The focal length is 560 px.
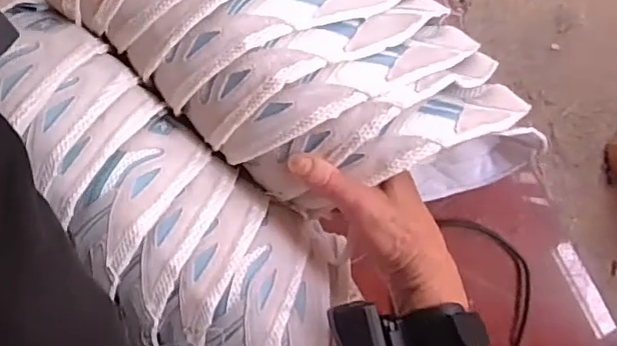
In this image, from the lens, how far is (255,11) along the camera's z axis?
1.239 ft

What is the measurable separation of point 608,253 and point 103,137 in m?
0.570

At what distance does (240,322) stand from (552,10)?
1.534 feet

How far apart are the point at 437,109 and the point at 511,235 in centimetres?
25.3

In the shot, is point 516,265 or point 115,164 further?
point 516,265

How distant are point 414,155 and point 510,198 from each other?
0.859ft

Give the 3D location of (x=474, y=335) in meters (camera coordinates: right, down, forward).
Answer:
(0.096, 0.096, 0.383)

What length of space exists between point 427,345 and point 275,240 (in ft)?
0.402

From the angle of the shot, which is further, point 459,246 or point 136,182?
point 459,246

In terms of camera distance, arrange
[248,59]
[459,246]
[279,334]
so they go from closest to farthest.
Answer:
[248,59] < [279,334] < [459,246]

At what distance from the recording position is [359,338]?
0.402m

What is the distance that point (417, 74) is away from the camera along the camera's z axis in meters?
0.416

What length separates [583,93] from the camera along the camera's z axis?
2.183 feet

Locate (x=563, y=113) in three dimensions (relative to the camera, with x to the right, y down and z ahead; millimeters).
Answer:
(263, -68, 655)

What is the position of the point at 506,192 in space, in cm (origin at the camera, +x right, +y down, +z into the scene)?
(19.4, 1.5, 62.5)

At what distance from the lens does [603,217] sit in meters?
0.689

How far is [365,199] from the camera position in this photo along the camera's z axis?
39.2 cm

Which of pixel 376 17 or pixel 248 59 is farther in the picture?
pixel 376 17

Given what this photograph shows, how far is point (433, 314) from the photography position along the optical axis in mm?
387

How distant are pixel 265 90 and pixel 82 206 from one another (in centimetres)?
15.5

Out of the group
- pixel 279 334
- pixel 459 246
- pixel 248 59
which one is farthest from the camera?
pixel 459 246

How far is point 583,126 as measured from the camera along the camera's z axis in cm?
66.6

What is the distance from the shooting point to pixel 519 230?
63.6cm
